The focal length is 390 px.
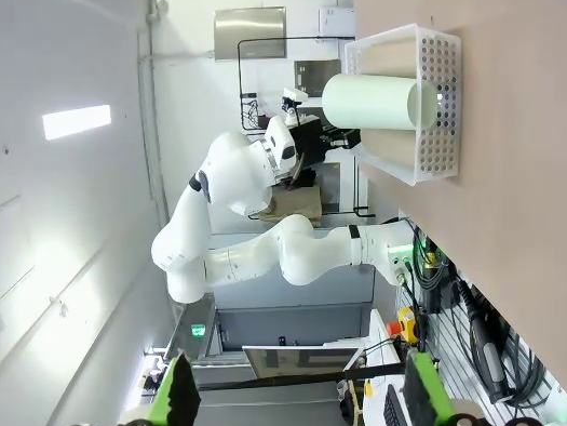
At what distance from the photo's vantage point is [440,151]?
486 millimetres

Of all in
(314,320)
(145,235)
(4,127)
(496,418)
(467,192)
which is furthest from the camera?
(314,320)

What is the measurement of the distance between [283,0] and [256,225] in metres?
2.479

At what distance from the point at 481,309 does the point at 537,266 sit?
36.6cm

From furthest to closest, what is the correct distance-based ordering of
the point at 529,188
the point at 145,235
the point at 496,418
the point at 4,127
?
the point at 145,235 → the point at 4,127 → the point at 496,418 → the point at 529,188

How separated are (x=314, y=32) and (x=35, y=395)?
3999mm

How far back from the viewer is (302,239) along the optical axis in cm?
103.9

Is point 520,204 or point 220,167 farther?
point 220,167

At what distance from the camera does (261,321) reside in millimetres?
4715

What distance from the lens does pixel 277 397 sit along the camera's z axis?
3175 millimetres

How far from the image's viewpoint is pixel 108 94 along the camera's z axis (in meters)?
3.021

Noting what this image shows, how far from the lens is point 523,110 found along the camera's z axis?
340 mm

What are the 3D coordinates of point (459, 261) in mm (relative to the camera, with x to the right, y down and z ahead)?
(249, 65, 512)

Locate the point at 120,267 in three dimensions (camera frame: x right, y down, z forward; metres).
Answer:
(-1.427, 0.458, 3.189)

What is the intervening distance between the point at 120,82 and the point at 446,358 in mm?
3446

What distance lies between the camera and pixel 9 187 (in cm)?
176.7

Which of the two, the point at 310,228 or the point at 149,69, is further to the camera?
the point at 149,69

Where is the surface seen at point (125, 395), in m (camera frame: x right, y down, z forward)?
(-1.400, 1.567, 2.973)

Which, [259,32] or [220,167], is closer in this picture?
[220,167]

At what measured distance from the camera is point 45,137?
6.991 feet

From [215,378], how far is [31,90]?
112.48 inches

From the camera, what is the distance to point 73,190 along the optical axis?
2.501 m

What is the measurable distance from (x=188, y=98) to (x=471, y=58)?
399.2 centimetres
